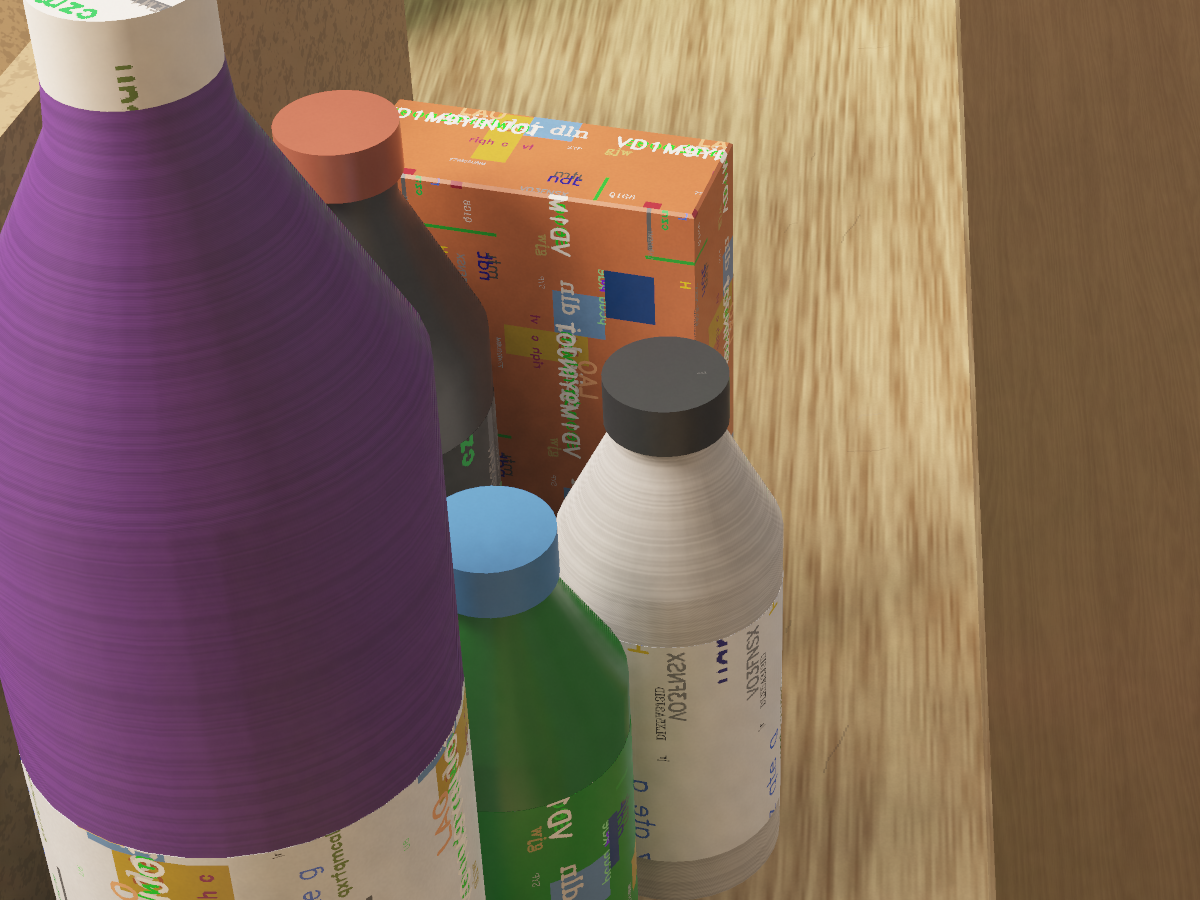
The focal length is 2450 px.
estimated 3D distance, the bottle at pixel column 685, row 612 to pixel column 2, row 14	37.6 centimeters.
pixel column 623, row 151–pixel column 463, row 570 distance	14.5 centimeters.
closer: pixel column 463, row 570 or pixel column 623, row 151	Pixel column 463, row 570.
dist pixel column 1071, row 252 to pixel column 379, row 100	167.3 centimeters.
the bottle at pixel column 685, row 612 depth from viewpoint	58.0 centimeters.
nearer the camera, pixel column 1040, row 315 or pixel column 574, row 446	Pixel column 574, row 446.
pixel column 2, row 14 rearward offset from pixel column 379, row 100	24.2 centimeters.
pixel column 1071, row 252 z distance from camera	218.2 centimeters.
